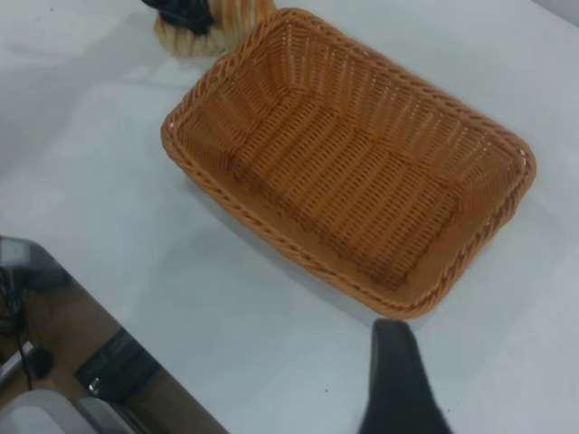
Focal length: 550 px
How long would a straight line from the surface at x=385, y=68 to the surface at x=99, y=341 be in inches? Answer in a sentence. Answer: My estimate is 44.6 inches.
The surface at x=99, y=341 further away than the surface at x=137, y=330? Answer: yep
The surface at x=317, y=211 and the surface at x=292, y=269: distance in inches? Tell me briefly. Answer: Somewhere around 2.5 inches.
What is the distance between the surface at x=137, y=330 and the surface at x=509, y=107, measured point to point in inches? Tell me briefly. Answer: Straight line: 17.6 inches.
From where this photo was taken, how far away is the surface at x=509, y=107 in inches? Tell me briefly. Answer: Looks like 23.1 inches.
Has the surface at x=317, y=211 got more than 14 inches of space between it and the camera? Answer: yep
